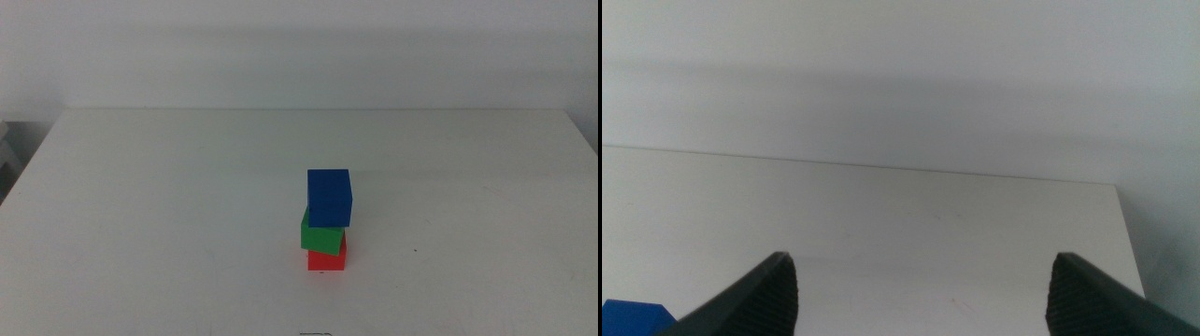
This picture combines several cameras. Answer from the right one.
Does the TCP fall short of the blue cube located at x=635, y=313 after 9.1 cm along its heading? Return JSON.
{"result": true}
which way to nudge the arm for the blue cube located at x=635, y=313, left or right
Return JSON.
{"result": "left"}
